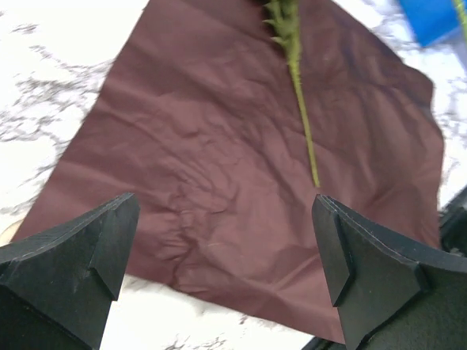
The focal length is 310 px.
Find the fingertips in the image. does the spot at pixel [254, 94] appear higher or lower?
In the image, the spot at pixel [254, 94] appears higher than the fingertips.
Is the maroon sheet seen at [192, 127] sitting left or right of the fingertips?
My answer: left.
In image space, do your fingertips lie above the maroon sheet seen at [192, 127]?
No.
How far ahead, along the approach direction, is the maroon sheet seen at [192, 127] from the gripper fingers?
8.0 in forward.
